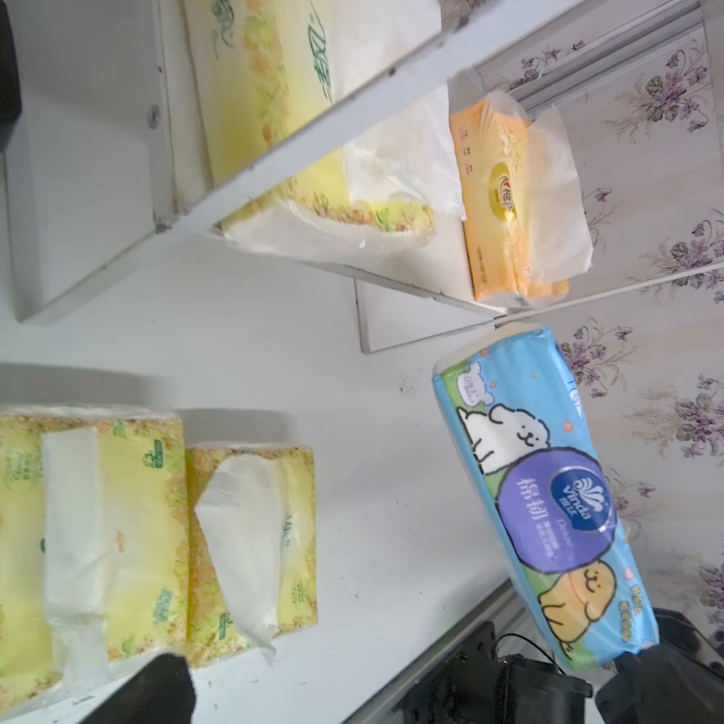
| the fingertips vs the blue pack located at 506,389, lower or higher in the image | lower |
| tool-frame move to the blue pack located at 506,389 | right 1.5 inches, up 0.2 inches, forward 4.7 inches |
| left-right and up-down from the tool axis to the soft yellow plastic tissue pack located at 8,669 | left 6.9 inches, down 3.7 inches |
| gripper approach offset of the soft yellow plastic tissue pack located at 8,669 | 2.7 inches |
